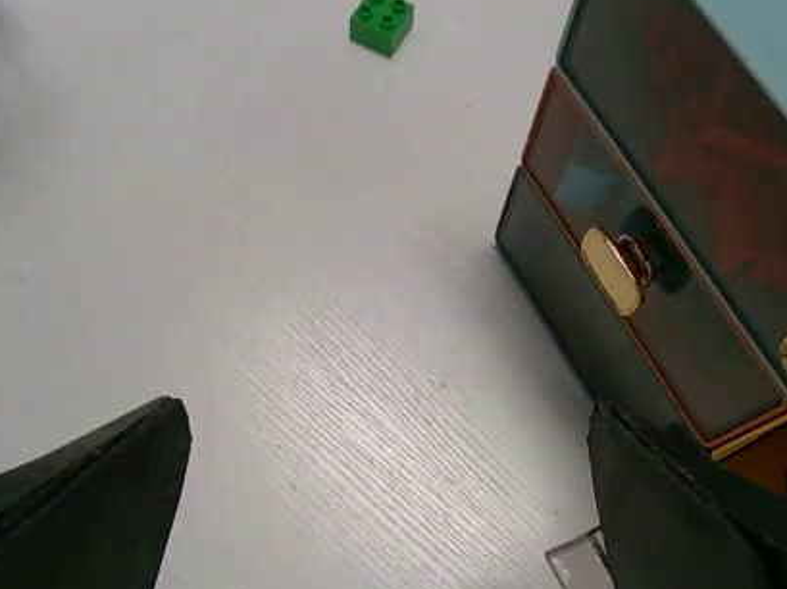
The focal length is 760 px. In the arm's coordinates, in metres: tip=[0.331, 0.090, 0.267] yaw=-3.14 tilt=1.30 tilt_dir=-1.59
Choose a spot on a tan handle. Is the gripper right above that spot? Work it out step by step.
Tan handle: pixel (618, 264)
Spot straight below the gripper: (359, 566)
Error right in the image ≈ 0.098 m
Error up in the image ≈ 0.105 m
Image right, in the arm's axes = (cos(yaw), sin(yaw)) = (cos(-3.14), sin(-3.14)) = (-1.000, -0.002)
Image up, in the arm's axes = (-sin(yaw), cos(yaw)) = (0.002, -1.000)
Move = error right · image right + error up · image up = 0.098 · (-1.000, -0.002) + 0.105 · (0.002, -1.000) = (-0.098, -0.105) m
New position = tip + move = (0.331, 0.090) + (-0.098, -0.105) = (0.233, -0.015) m
Distance to move = √((-0.098)² + (-0.105)²) = 0.144 m
Lined up (within 0.02 m)? 0.144 ≥ 0.02, so no
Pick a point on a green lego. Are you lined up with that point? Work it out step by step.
Green lego: pixel (383, 20)
Spot straight below the gripper: (359, 566)
Error right in the image ≈ 0.001 m
Error up in the image ≈ 0.336 m
Image right, in the arm's axes = (cos(yaw), sin(yaw)) = (cos(-3.14), sin(-3.14)) = (-1.000, -0.002)
Image up, in the arm's axes = (-sin(yaw), cos(yaw)) = (0.002, -1.000)
Move = error right · image right + error up · image up = 0.001 · (-1.000, -0.002) + 0.336 · (0.002, -1.000) = (0.000, -0.336) m
New position = tip + move = (0.331, 0.090) + (0.000, -0.336) = (0.331, -0.246) m
Distance to move = √(0.000² + (-0.336)²) = 0.336 m
Lined up (within 0.02 m)? 0.336 ≥ 0.02, so no
